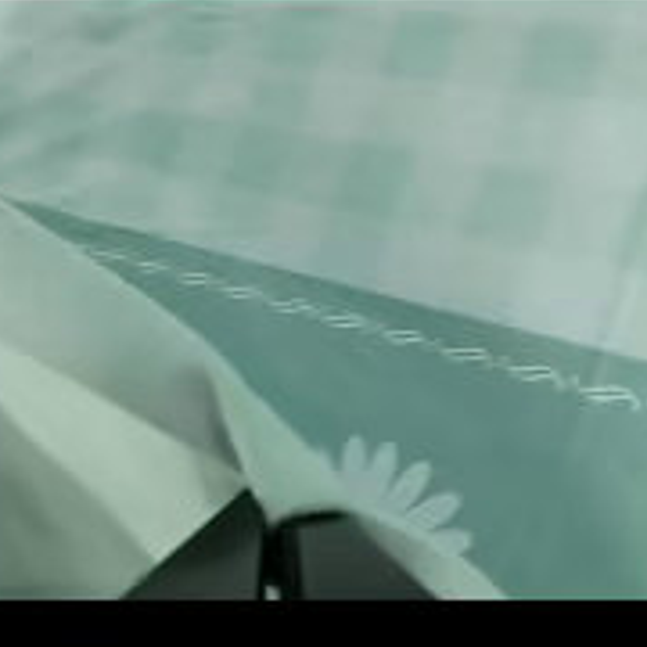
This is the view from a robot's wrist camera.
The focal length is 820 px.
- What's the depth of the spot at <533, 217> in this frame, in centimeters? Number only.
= 42.4
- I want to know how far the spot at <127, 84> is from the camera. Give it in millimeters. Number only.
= 544
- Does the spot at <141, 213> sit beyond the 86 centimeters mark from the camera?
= no
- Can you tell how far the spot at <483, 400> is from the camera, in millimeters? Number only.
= 417
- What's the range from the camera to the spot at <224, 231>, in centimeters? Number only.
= 49.7
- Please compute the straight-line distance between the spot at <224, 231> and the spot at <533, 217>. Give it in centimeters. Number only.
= 18.1
